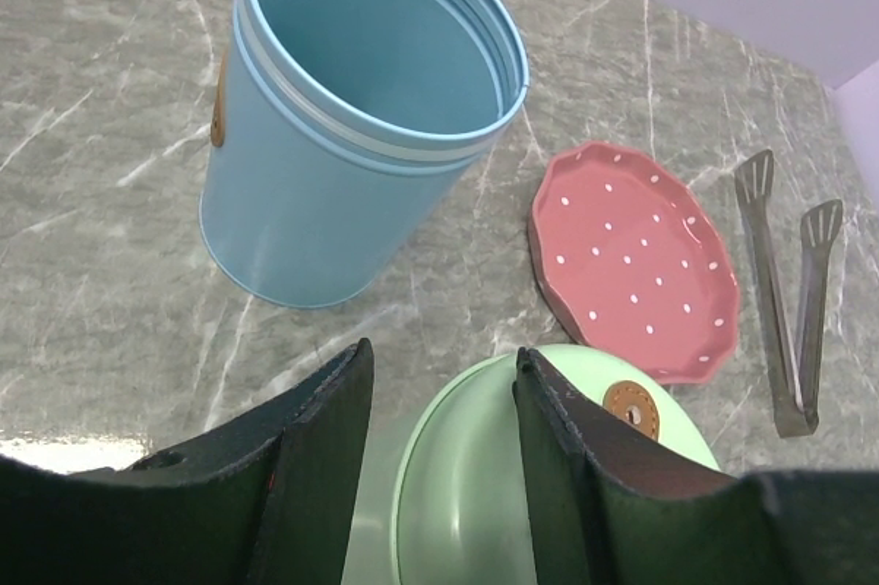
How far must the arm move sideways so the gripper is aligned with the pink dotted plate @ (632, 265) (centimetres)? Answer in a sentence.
I need to move sideways to line up with the pink dotted plate @ (632, 265), and the move is 12.9 cm right.
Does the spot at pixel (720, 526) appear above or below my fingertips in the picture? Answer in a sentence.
In the picture, the spot at pixel (720, 526) is below the fingertips.
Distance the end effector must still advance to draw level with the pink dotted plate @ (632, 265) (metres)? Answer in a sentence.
The forward distance from the fingertips along the approach axis to the pink dotted plate @ (632, 265) is 0.209 m.
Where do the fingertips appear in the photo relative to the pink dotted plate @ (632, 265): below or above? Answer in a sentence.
The fingertips appear below the pink dotted plate @ (632, 265) in the photo.
